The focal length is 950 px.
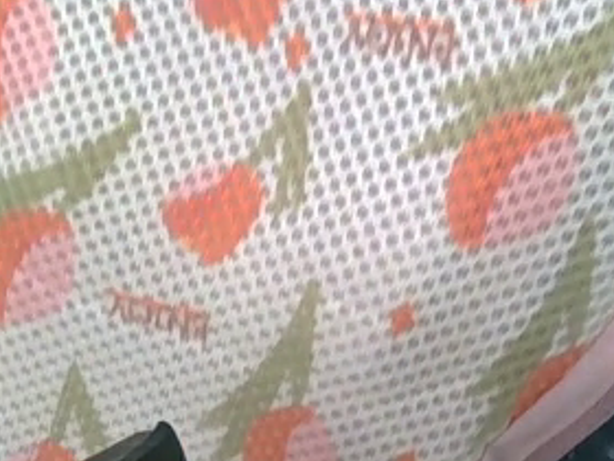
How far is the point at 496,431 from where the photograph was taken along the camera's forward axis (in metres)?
0.18

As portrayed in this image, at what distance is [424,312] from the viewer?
182 millimetres

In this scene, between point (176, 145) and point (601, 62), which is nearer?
point (601, 62)

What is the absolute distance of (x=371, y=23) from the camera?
17.9 cm

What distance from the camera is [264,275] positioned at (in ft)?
0.63

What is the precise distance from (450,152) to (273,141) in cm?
3.5

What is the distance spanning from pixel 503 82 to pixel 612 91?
0.02 meters

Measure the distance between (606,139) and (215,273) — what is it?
0.08 meters

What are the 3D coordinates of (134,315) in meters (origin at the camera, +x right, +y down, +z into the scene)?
(-0.034, 0.018, 0.203)

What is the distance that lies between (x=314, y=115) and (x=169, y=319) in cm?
5.2

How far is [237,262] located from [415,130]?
44mm

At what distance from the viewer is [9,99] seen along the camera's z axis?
208 millimetres

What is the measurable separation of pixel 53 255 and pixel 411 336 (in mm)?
76

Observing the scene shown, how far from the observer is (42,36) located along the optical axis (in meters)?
0.20

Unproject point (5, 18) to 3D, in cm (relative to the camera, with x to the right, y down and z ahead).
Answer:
(-5.9, -4.2, 20.7)

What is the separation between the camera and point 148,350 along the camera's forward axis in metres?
0.20

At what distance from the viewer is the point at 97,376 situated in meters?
0.21

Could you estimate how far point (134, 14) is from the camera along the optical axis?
0.20m

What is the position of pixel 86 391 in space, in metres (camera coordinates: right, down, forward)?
(-0.046, 0.035, 0.211)
